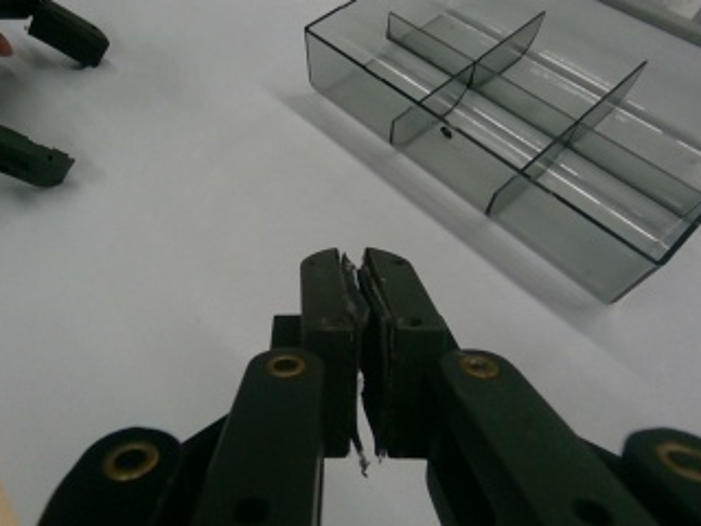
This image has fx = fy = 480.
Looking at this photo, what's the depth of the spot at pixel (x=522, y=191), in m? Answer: 0.195
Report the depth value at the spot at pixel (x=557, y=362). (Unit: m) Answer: 0.197
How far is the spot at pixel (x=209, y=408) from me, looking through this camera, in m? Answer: 0.186
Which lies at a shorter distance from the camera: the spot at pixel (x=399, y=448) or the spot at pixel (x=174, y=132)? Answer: spot at pixel (x=399, y=448)
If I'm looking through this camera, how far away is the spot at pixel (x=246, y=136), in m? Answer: 0.255
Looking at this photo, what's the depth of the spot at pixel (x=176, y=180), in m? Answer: 0.240
